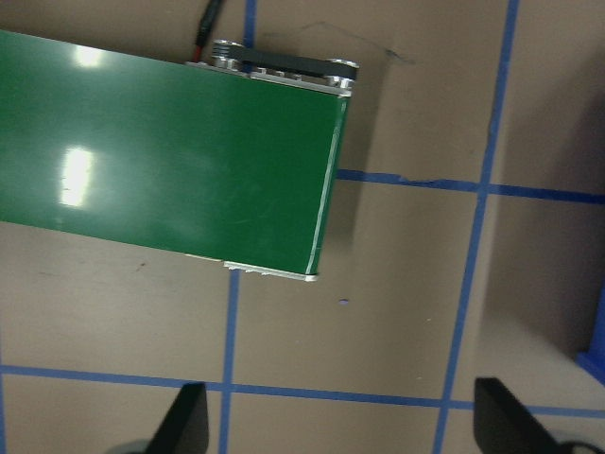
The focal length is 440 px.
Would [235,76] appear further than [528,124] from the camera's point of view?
No

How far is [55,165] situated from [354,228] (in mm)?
268

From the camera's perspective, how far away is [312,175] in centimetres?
35.3

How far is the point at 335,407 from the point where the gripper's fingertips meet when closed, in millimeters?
346

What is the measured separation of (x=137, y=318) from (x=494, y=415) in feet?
1.310

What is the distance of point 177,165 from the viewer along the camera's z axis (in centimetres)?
35.0

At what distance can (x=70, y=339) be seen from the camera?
45.5cm

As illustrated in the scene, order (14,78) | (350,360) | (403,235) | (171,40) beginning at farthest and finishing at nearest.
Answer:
(350,360), (403,235), (171,40), (14,78)

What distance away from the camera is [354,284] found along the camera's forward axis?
0.446m

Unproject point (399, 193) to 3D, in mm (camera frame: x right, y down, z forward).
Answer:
(89, -30, 427)

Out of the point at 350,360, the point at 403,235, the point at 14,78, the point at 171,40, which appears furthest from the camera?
the point at 350,360

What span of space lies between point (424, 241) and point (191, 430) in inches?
13.74

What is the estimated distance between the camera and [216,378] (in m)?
0.467

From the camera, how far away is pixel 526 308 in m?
0.454

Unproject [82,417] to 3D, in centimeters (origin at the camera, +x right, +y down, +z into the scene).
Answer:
(-24.6, 21.1, 47.5)

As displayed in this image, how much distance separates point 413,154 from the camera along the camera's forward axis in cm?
42.0

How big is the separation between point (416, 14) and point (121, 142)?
279 mm

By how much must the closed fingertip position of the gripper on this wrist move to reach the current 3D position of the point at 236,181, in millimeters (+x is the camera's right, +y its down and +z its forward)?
(-69, -95, 194)

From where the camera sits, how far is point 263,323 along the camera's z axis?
45.4cm

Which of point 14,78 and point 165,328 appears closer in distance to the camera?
point 14,78

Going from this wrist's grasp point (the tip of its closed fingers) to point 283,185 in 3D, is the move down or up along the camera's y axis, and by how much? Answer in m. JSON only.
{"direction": "up", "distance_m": 0.091}

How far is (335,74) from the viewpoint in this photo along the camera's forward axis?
34.6 centimetres

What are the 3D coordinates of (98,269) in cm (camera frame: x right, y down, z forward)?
(-21.1, 4.5, 44.0)

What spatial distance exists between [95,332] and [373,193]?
0.321m

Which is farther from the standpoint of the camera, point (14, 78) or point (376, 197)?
point (376, 197)

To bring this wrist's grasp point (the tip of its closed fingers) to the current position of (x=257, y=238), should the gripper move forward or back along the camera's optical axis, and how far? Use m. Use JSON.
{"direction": "forward", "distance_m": 0.203}

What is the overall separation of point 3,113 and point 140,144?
0.357 feet
